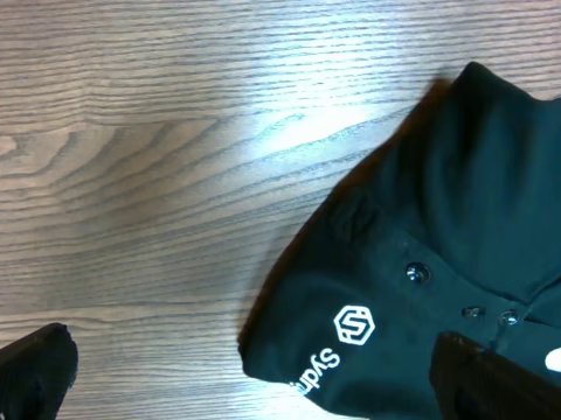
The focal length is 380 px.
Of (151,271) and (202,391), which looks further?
(202,391)

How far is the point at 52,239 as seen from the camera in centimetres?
24.6

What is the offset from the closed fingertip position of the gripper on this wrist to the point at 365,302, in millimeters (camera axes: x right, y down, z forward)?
(62, 26, 154)

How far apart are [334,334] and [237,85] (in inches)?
6.82

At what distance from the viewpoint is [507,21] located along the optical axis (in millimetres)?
250

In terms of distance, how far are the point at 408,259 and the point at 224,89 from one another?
157 mm

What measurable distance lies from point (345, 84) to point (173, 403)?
260 millimetres

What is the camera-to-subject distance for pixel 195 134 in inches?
9.57

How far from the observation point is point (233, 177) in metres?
0.251

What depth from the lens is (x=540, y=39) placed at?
0.254 m

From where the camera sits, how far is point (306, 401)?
0.292 meters

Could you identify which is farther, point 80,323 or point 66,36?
point 80,323

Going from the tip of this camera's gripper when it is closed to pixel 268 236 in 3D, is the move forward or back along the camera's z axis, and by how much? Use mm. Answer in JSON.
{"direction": "forward", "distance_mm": 167}

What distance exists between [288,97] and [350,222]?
9.0cm

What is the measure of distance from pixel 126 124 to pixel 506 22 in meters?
0.250

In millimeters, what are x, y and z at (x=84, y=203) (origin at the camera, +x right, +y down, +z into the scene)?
(-131, -4, 244)

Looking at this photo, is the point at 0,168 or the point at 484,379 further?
the point at 0,168

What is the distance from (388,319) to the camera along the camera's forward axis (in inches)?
10.02

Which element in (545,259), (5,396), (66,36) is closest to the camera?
(5,396)

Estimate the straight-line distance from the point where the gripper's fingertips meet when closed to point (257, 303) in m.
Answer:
0.180

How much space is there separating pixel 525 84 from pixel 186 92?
221 millimetres

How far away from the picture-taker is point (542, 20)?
25.2cm

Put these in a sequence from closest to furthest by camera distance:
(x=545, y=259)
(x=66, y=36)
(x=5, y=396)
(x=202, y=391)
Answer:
1. (x=5, y=396)
2. (x=66, y=36)
3. (x=545, y=259)
4. (x=202, y=391)

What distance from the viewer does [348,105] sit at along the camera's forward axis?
250mm

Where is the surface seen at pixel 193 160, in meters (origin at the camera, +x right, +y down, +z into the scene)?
(-0.057, -0.033, 0.246)

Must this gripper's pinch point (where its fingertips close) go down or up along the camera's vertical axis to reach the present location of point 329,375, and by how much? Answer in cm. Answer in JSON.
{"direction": "down", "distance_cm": 7.8}

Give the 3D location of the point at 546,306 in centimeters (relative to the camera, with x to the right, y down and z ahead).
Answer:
(18.2, 6.6, 27.2)
